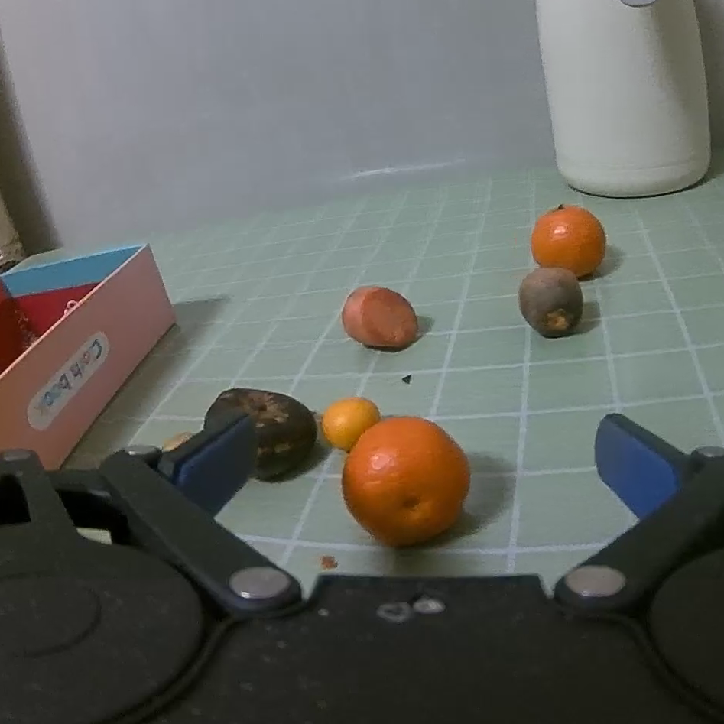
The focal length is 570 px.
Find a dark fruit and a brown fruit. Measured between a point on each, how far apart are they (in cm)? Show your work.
Dark fruit: at (284, 426), depth: about 20.5 cm
Brown fruit: at (551, 298), depth: about 24.9 cm
Difference in the image plane: about 11.9 cm
Depth difference = 24.9 - 20.5 = 4.4 cm
Total distance = sqrt(difference in the image plane^2 + depth difference^2) = sqrt(11.9^2 + 4.4^2) = 12.7 cm
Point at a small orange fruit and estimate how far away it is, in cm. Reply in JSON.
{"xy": [403, 474], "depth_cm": 15.5}
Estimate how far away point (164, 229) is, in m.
0.67
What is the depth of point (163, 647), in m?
0.04
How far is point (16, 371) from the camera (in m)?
0.21
